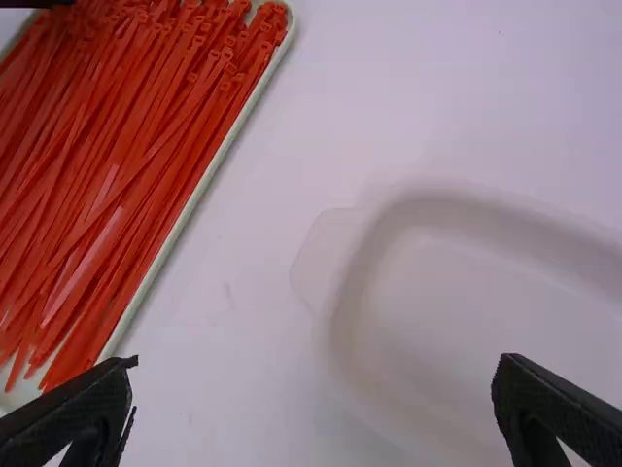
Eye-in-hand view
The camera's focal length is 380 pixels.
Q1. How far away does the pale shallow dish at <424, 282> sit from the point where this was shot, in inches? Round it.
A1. 10 in, roughly.

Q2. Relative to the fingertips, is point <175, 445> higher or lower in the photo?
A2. Point <175, 445> is lower in the photo.

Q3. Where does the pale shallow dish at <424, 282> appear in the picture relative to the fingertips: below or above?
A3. In the picture, the pale shallow dish at <424, 282> is above the fingertips.

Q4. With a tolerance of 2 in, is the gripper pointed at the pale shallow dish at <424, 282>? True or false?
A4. False.

